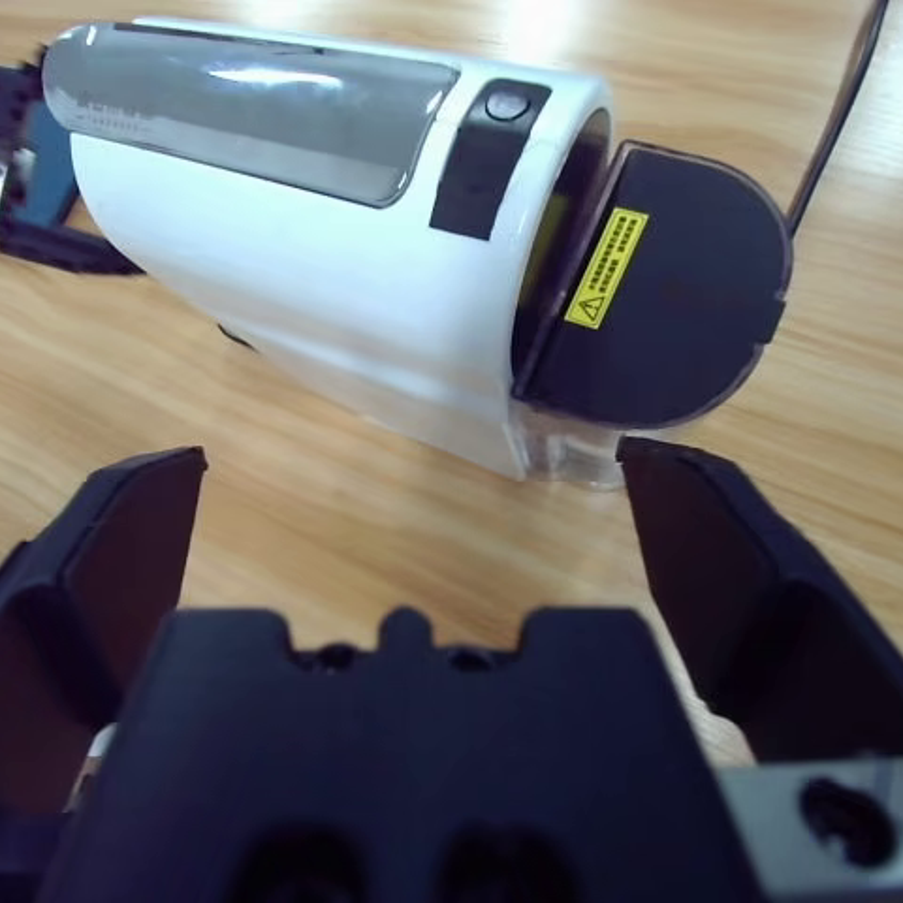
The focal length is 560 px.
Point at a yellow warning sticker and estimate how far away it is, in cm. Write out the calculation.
Location: (608, 268)
Opposite edges: (581, 325), (632, 212)
Span in pixels = √((632 - 581)² + (325 - 212)²) = 124 px
Real span ≈ 4.5 cm
Depth = focal length · real span / span in pixels = 560 · 4.5 / 124 = 20.3 cm
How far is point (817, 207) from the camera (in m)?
0.34
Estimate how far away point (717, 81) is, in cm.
37.1
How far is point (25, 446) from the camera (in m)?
0.47
